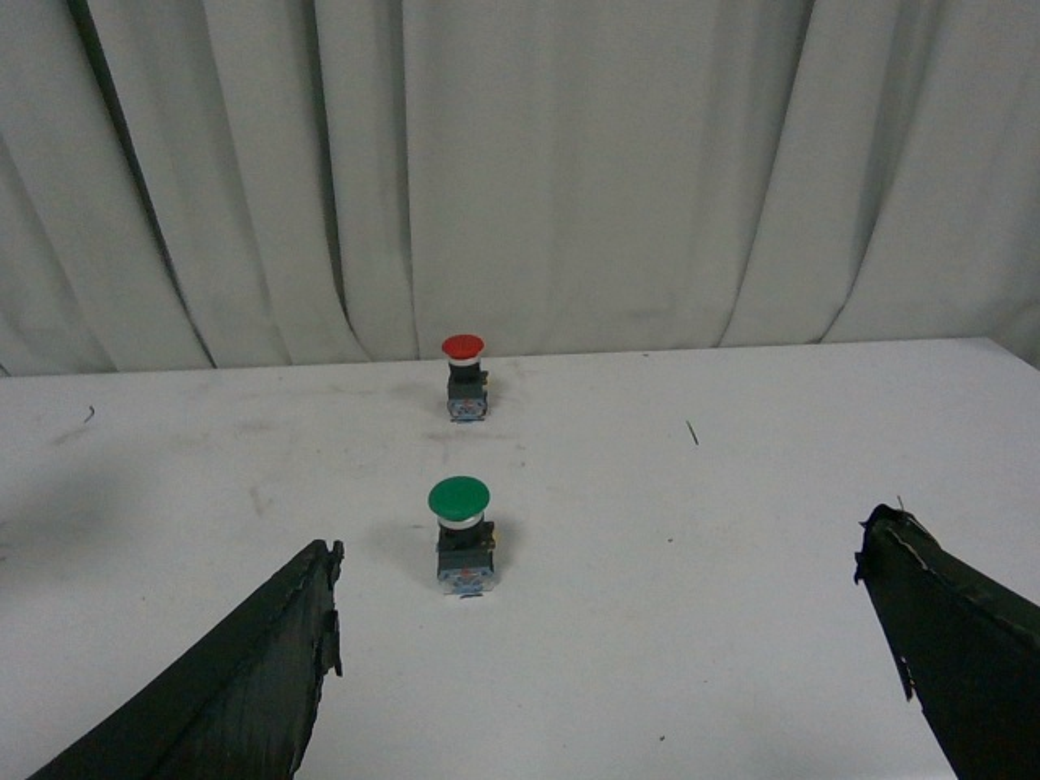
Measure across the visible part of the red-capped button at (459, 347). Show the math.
Real size ≈ 3.7 cm
Opposite edges: (442, 347), (483, 347)
Size in pixels = 483 − 442 = 41 px
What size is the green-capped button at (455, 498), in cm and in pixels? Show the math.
Real size ≈ 3.6 cm
Opposite edges: (429, 498), (488, 498)
Size in pixels = 488 − 429 = 59 px
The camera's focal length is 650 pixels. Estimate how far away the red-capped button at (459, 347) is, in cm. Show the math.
Depth = focal length × real size / size in pixels = 650 × 3.7 / 41 = 58.7 cm
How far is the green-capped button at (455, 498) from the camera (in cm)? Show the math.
Depth = focal length × real size / size in pixels = 650 × 3.6 / 59 = 39.7 cm
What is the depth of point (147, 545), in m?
0.48
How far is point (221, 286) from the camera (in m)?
0.65
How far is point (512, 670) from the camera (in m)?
0.38
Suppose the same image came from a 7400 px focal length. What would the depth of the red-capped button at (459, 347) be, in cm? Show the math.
Depth = focal length × real size / size in pixels = 7400 × 3.7 / 41 = 667.8 cm
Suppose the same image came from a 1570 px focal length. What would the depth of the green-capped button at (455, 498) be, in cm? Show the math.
Depth = focal length × real size / size in pixels = 1570 × 3.6 / 59 = 95.8 cm
